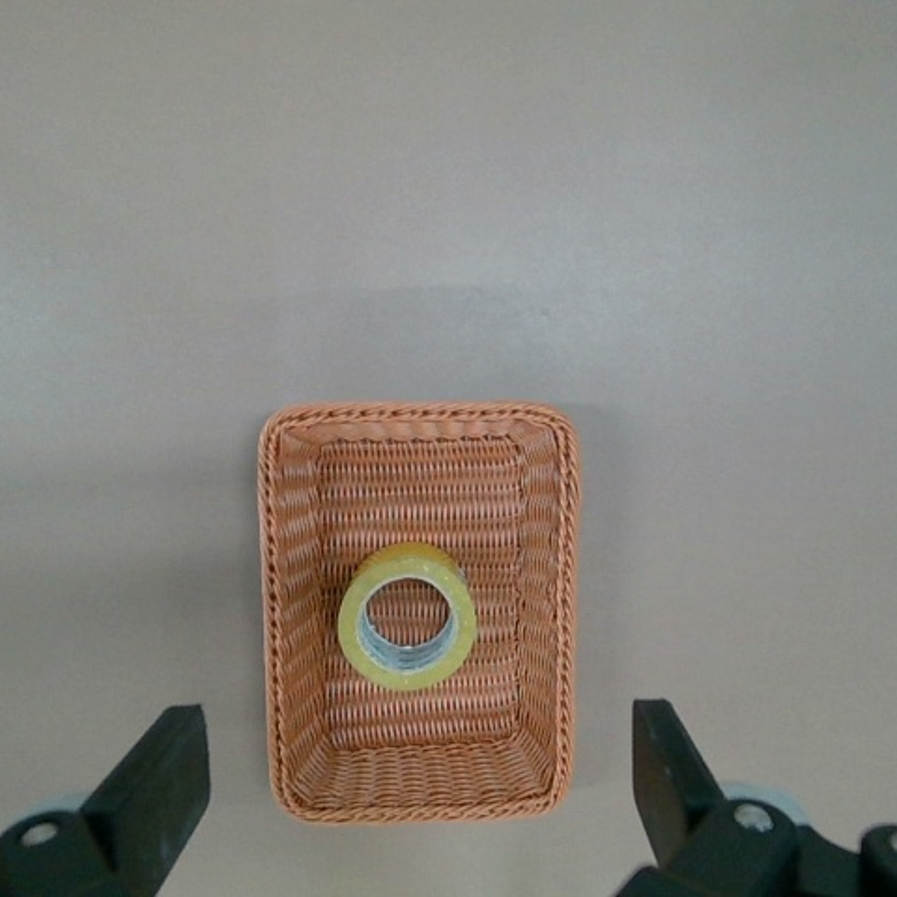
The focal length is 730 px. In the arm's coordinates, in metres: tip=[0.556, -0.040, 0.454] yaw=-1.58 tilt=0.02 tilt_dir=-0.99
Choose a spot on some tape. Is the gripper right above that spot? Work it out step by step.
Tape: pixel (402, 668)
Going straight down, the gripper lands at: (441, 467)
Error right in the image ≈ -0.035 m
Error up in the image ≈ -0.160 m
Image right, in the arm's axes = (cos(yaw), sin(yaw)) = (cos(-1.58), sin(-1.58)) = (-0.009, -1.000)
Image up, in the arm's axes = (-sin(yaw), cos(yaw)) = (1.000, -0.009)
Move = error right × image right + error up × image up = -0.035 × (-0.009, -1.000) + (-0.160) × (1.000, -0.009) = (-0.160, 0.036) m
New position = tip + move = (0.556, -0.040) + (-0.160, 0.036) = (0.396, -0.004) m
Distance to move = √((-0.160)² + 0.036²) = 0.164 m
Lined up (within 0.02 m)? 0.164 ≥ 0.02, so no
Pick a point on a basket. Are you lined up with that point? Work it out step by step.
Basket: pixel (477, 481)
Going straight down, the gripper lands at: (441, 467)
Error right in the image ≈ 0.030 m
Error up in the image ≈ -0.012 m
Image right, in the arm's axes = (cos(yaw), sin(yaw)) = (cos(-1.58), sin(-1.58)) = (-0.009, -1.000)
Image up, in the arm's axes = (-sin(yaw), cos(yaw)) = (1.000, -0.009)
Move = error right × image right + error up × image up = 0.030 × (-0.009, -1.000) + (-0.012) × (1.000, -0.009) = (-0.012, -0.030) m
New position = tip + move = (0.556, -0.040) + (-0.012, -0.030) = (0.544, -0.070) m
Distance to move = √((-0.012)² + (-0.030)²) = 0.032 m
Lined up (within 0.02 m)? 0.032 ≥ 0.02, so no
